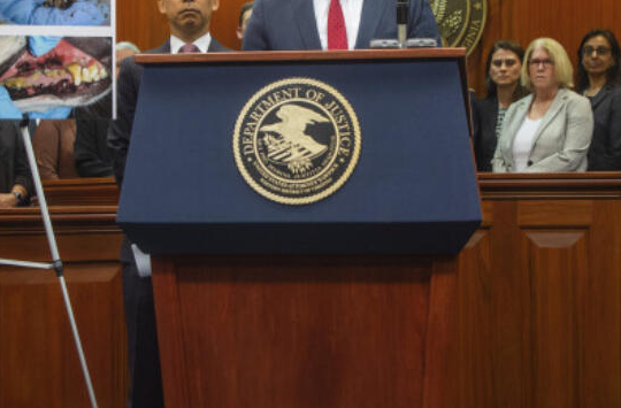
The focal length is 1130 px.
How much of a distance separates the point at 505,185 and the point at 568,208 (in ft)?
0.73

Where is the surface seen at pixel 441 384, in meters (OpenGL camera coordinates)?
(0.24, -0.33, -2.07)

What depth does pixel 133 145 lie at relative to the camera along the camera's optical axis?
2.04 m

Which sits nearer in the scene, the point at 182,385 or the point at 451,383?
the point at 182,385

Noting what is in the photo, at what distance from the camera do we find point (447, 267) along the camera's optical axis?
81.1 inches

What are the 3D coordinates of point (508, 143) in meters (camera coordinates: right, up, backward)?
(0.83, 0.25, -4.72)

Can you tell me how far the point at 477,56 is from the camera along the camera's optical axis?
6283 millimetres

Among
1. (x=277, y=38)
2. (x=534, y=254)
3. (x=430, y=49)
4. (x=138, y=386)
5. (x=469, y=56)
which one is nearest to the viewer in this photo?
(x=430, y=49)

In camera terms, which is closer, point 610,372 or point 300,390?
point 300,390

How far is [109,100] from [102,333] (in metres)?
0.97

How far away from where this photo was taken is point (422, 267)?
207 cm

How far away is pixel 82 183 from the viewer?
4348 mm

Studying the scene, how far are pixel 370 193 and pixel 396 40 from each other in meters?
0.45

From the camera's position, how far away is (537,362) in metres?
3.76

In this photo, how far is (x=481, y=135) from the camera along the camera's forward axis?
544 centimetres

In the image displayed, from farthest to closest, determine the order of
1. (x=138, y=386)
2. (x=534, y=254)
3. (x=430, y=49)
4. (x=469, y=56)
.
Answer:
(x=469, y=56), (x=534, y=254), (x=138, y=386), (x=430, y=49)

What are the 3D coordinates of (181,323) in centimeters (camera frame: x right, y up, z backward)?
(-24, -22, -212)

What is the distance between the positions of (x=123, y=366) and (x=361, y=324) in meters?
1.95

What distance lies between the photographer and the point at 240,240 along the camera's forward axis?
2036mm

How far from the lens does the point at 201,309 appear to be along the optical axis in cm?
212

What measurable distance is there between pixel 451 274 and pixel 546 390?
183 centimetres

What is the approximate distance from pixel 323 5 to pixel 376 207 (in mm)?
922

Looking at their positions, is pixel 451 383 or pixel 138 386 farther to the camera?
pixel 451 383
